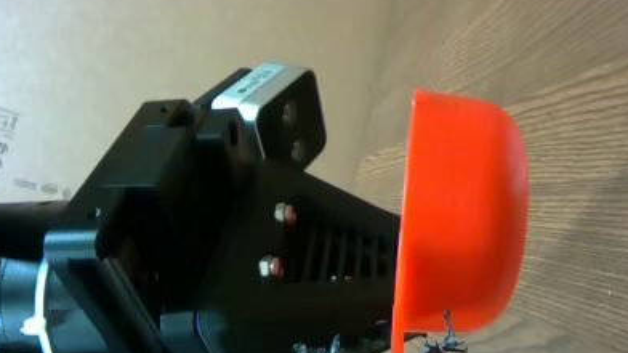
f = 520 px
Determine whether the spot at pixel [383, 202] or the spot at pixel [593, 337] is closer to the camera.
Answer:
That would be the spot at pixel [593, 337].
What's the distance to the spot at pixel [511, 271] from the camera position?
Answer:
It's 0.116 m away.
Which of the spot at pixel [2, 336] or the spot at pixel [12, 166] is the shorter distance from the camera?
Answer:
Pretty sure it's the spot at pixel [2, 336].
Which one is closer to the lens, the spot at pixel [338, 231] or the spot at pixel [144, 45], in this image?
Answer:
Looks like the spot at pixel [338, 231].
What distance is there between the spot at pixel [593, 337] and the spot at pixel [2, 336]?
Answer:
Somewhere around 0.258 m.
